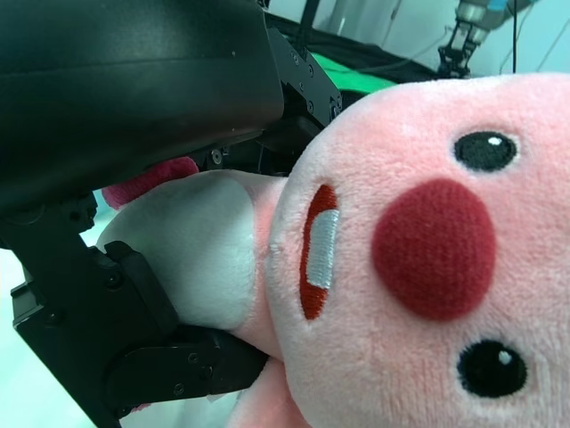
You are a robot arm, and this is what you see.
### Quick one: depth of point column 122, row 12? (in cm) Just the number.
6.0

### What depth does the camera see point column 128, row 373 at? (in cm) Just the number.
8.3

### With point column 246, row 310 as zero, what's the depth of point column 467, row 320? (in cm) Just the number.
-3.0

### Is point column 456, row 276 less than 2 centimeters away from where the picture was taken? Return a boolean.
false

